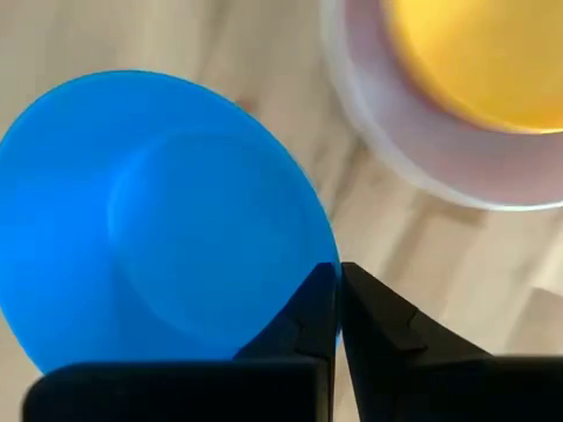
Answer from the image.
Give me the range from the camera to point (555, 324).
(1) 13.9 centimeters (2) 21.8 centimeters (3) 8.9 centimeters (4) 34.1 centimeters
(2)
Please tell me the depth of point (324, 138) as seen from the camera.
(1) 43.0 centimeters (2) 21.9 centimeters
(2)
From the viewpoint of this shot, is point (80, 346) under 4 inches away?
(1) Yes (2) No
(2)
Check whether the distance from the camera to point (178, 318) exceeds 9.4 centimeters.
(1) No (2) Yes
(2)
